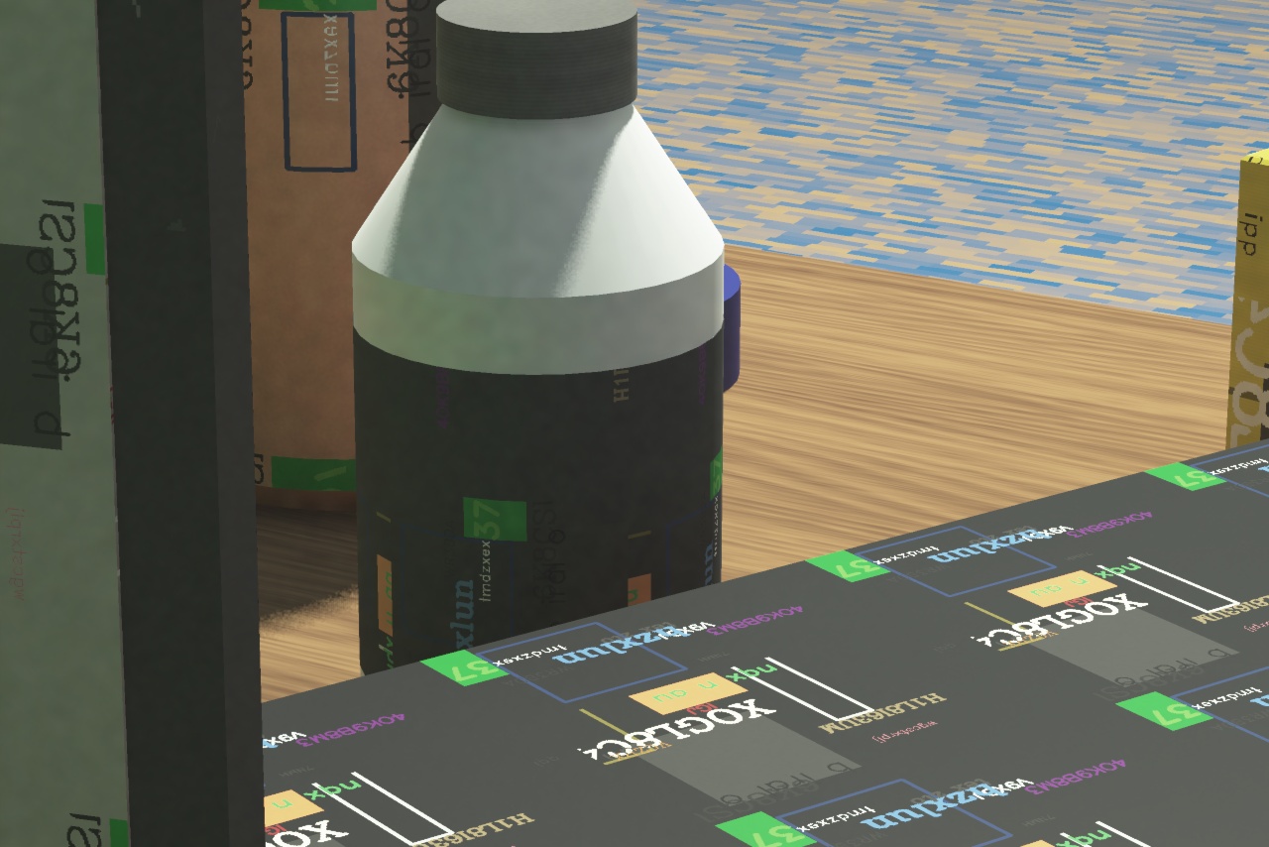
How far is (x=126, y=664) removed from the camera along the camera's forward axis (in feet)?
1.116

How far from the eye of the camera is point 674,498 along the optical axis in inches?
24.06

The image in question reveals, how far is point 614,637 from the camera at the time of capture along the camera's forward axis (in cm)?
53.7

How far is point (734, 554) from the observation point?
2.379 ft

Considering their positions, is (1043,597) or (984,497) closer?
(1043,597)

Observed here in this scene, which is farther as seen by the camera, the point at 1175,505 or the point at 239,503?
the point at 1175,505

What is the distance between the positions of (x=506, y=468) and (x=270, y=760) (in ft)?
0.364

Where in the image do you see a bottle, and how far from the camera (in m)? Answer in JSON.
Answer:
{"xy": [533, 347], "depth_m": 0.594}

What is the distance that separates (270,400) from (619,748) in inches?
9.67

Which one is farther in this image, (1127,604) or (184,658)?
(1127,604)

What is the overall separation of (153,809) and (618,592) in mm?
269

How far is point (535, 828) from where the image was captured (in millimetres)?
479

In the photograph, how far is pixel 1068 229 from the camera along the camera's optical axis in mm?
3288

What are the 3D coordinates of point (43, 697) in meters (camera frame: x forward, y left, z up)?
(0.343, 0.050, -0.023)

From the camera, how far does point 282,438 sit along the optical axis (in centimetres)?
73.7

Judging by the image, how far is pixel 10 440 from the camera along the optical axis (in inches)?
13.23

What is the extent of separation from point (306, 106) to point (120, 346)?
1.274 ft

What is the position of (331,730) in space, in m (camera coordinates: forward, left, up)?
(0.507, 0.038, -0.038)
